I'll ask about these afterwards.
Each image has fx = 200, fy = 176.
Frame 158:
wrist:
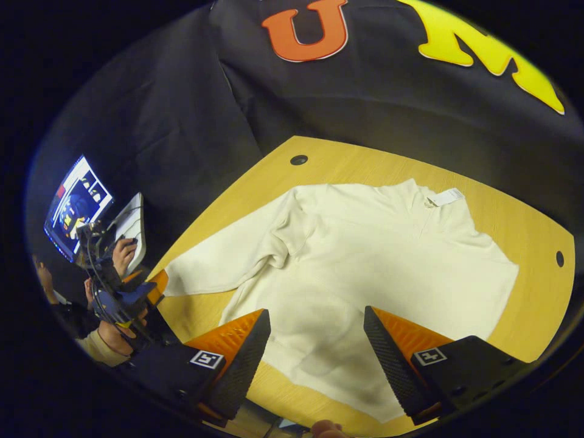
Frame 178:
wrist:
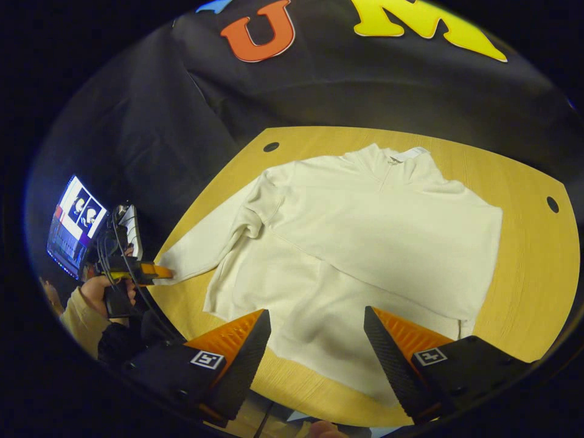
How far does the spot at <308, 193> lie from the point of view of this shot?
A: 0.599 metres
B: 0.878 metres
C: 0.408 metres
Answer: C
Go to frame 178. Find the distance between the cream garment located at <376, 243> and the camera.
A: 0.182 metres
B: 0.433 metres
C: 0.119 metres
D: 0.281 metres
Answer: D
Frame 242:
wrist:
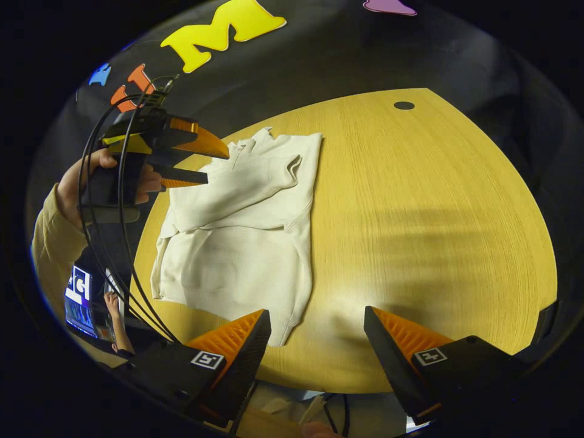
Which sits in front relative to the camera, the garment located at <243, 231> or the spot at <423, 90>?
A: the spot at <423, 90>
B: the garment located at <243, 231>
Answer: B
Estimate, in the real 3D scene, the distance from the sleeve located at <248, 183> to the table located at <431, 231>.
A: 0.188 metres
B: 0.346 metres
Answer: B
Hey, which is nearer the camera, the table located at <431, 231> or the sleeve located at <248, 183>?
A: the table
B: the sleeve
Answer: A
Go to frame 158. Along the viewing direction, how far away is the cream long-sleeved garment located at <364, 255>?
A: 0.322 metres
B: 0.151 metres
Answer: A
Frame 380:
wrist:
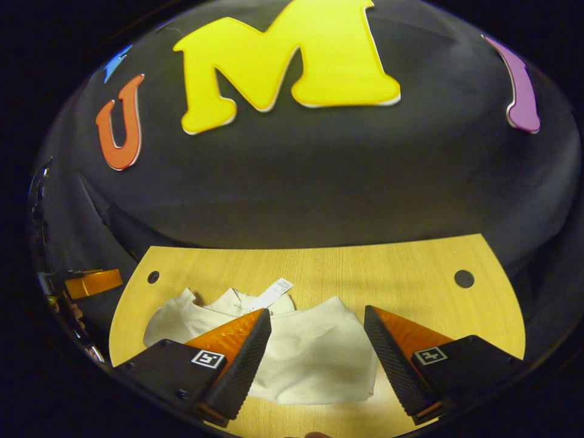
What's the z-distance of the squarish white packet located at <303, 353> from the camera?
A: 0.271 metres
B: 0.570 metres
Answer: A
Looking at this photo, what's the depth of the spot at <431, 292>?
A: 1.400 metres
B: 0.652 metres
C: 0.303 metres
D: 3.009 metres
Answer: C
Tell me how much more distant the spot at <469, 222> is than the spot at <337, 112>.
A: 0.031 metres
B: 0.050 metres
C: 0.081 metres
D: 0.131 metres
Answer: C
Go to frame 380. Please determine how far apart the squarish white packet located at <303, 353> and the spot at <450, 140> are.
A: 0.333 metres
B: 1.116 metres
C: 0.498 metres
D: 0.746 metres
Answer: C
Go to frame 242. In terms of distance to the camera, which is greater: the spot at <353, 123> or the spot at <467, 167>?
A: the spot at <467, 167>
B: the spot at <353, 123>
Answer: B
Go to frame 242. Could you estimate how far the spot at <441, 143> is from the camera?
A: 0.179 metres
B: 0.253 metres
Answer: B
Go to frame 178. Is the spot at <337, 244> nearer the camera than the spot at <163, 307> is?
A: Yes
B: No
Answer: A
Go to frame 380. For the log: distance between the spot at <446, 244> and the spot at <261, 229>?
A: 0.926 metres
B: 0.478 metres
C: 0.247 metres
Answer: B
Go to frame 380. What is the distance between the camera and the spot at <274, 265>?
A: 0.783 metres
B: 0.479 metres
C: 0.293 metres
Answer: B
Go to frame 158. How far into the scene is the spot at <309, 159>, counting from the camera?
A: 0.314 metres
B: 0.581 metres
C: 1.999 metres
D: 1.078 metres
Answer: B
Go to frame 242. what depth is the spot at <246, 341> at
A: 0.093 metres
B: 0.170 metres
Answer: A
